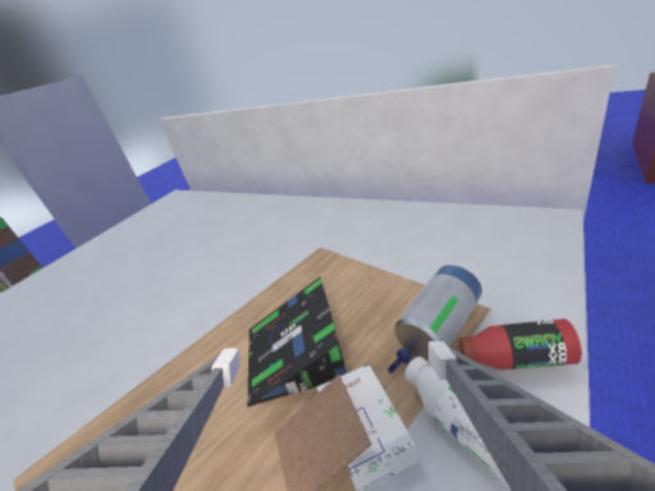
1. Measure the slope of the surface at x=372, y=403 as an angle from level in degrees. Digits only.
0
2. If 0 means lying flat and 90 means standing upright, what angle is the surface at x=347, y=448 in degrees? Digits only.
28
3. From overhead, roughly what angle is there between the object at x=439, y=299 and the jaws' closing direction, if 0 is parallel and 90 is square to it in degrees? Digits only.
49
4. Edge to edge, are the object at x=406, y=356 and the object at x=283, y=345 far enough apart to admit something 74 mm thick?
no
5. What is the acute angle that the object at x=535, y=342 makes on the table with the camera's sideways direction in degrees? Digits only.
3
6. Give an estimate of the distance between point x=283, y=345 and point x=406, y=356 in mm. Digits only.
160
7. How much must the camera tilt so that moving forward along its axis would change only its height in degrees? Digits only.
58
